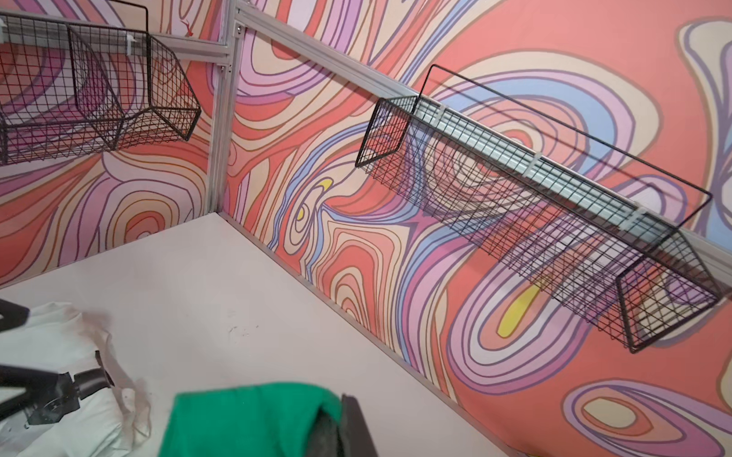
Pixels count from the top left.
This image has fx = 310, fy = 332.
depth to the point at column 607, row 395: 54cm
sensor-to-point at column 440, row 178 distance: 57cm
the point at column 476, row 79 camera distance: 50cm
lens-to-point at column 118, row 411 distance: 34cm
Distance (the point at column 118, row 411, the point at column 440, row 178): 58cm
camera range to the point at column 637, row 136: 44cm
